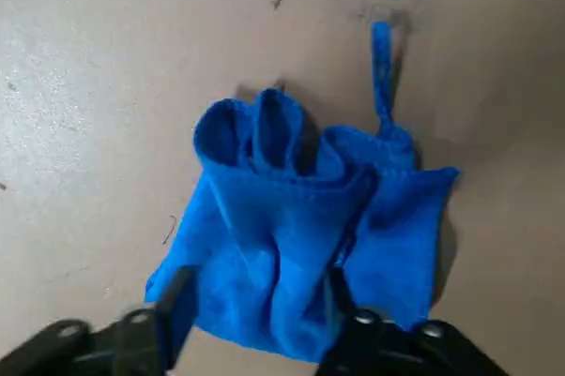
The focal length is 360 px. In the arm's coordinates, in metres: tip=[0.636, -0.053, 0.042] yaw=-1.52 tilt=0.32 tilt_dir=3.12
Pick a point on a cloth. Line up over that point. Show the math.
Cloth: at (290, 208)
Where the gripper would land: (263, 270)
Error right in the picture ~ 0.012 m
Error up in the picture ~ 0.035 m
Picture right, in the arm's axes = (cos(yaw), sin(yaw)) = (cos(-1.52), sin(-1.52)) = (0.051, -0.999)
Picture up, in the arm's axes = (-sin(yaw), cos(yaw)) = (0.999, 0.051)
Move = error right * picture right + error up * picture up = 0.012 * (0.051, -0.999) + 0.035 * (0.999, 0.051) = (0.036, -0.010) m
Goal = tip + move = (0.636, -0.053) + (0.036, -0.010) = (0.672, -0.063) m
Length of the move = sqrt(0.036**2 + (-0.010)**2) = 0.037 m
Already lined up (within 0.02 m)? 0.037 >= 0.02, so no
